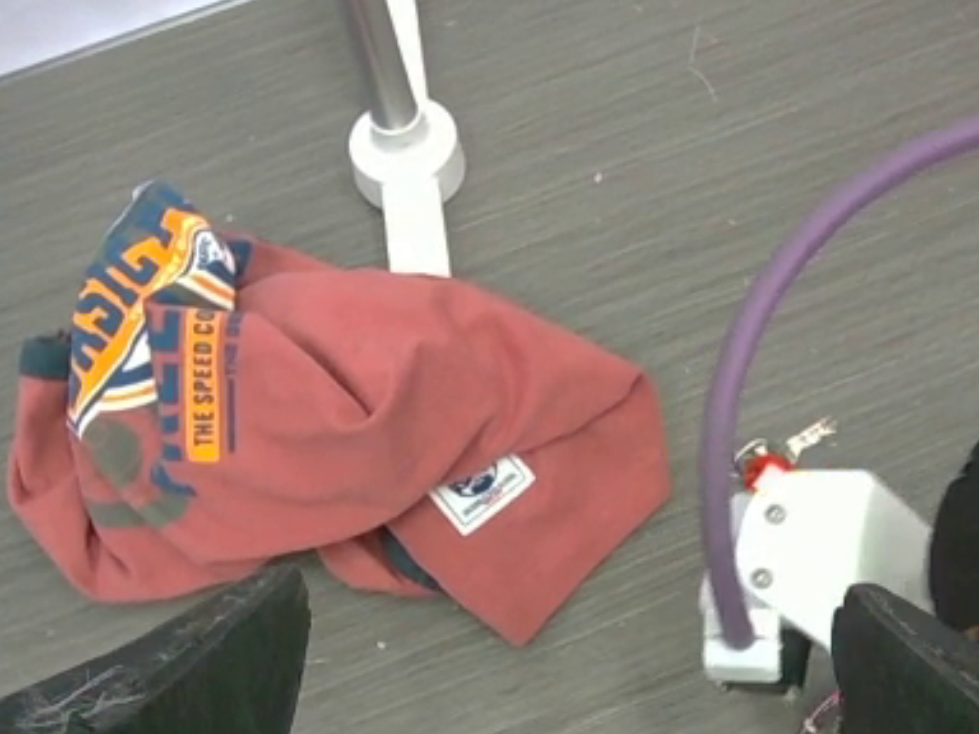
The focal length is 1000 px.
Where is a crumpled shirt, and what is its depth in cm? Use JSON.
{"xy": [406, 414], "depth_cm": 37.9}
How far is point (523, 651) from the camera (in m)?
0.44
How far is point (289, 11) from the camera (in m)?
0.60
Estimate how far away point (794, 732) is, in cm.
41.4
